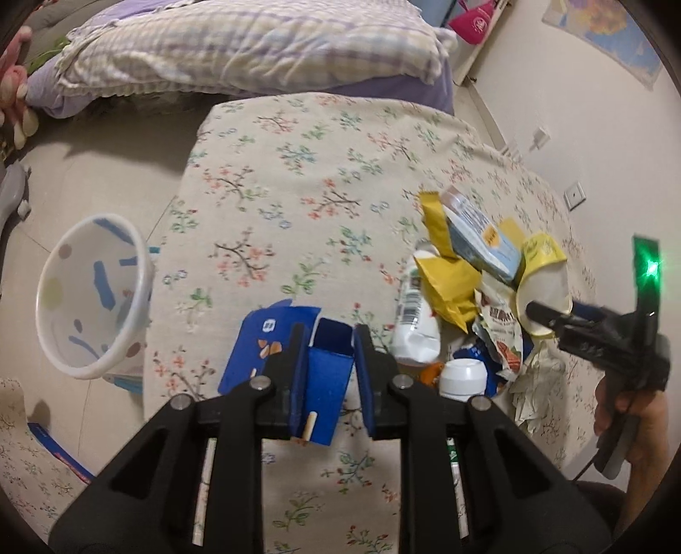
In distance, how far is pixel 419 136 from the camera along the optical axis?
0.34 metres

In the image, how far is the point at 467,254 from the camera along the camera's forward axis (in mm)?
247

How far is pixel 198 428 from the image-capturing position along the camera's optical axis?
61 millimetres

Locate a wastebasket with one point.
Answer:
(91, 299)

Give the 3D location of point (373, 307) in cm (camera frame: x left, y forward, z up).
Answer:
(-3.7, 22.0, -3.4)

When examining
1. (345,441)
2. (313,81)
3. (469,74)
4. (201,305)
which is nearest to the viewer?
(345,441)

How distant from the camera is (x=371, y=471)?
0.518ft

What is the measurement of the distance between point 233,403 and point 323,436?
47 millimetres

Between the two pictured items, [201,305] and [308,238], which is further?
[308,238]

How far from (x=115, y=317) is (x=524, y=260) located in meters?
0.47

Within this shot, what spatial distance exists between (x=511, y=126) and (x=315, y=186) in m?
1.42

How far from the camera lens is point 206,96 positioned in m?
0.75

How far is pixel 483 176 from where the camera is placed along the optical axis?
1.167 feet

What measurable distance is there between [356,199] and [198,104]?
2.857ft

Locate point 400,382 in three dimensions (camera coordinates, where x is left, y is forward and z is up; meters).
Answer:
(-0.022, 0.075, -0.036)

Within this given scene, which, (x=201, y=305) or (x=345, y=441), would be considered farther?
(x=201, y=305)

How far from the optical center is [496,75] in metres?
1.15

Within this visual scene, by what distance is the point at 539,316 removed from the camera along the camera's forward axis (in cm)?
17.8
